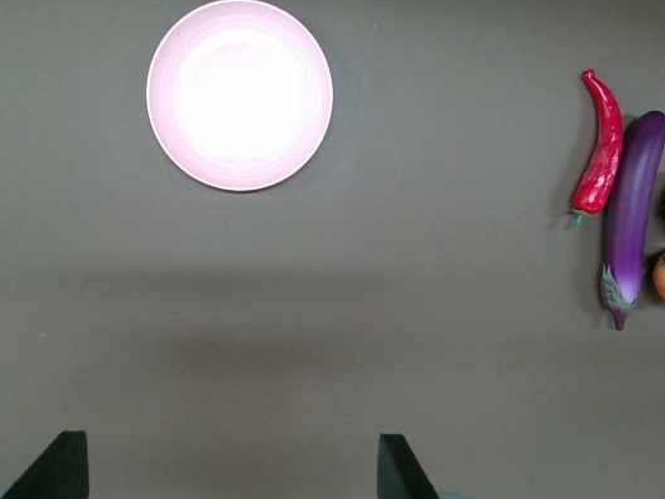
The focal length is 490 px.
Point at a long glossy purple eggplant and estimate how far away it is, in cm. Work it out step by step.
Pixel: (627, 218)
Edge pixels: (613, 319), (646, 114)
Size in pixels = sqrt((646 - 613)^2 + (319 - 114)^2) = 208 px
True size ≈ 23.6 cm
Distance from the camera = focal length * true size / size in pixels = 490 * 23.6 / 208 = 55.6 cm
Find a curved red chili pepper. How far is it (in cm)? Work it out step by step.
Pixel: (594, 190)
Edge pixels: (594, 213), (603, 84)
Size in pixels = sqrt((603 - 594)^2 + (213 - 84)^2) = 129 px
True size ≈ 14.3 cm
Distance from the camera = focal length * true size / size in pixels = 490 * 14.3 / 129 = 54.3 cm
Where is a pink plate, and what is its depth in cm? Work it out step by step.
Pixel: (240, 84)
Edge pixels: (172, 28), (305, 161)
Size in pixels = sqrt((305 - 172)^2 + (161 - 28)^2) = 188 px
True size ≈ 19.7 cm
Distance from the camera = focal length * true size / size in pixels = 490 * 19.7 / 188 = 51.3 cm
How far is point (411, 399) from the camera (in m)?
0.60
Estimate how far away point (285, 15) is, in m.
0.51
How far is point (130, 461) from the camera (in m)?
0.60
